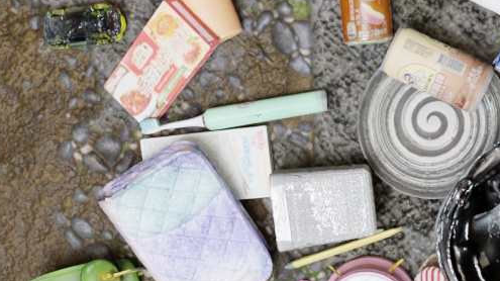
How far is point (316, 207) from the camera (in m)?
1.032
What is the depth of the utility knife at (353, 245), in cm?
110.6
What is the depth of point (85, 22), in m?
1.095
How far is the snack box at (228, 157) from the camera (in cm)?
111.7
